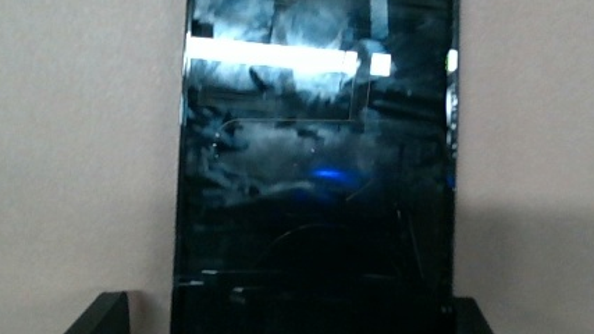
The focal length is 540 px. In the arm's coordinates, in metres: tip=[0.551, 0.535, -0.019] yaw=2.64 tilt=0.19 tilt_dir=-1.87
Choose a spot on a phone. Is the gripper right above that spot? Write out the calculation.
Phone: at (313, 272)
Going straight down, the gripper lands at: (292, 309)
Error right in the picture ≈ 0.008 m
Error up in the picture ≈ 0.018 m
Picture right, in the arm's axes = (cos(yaw), sin(yaw)) = (cos(2.64), sin(2.64)) = (-0.877, 0.481)
Picture up, in the arm's axes = (-sin(yaw), cos(yaw)) = (-0.481, -0.877)
Move = error right * picture right + error up * picture up = 0.008 * (-0.877, 0.481) + 0.018 * (-0.481, -0.877) = (-0.016, -0.012) m
Goal = tip + move = (0.551, 0.535) + (-0.016, -0.012) = (0.535, 0.523) m
Length of the move = sqrt((-0.016)^2 + (-0.012)^2) = 0.02000 m
Lined up (within 0.02 m)? 0.02000 >= 0.02, so no
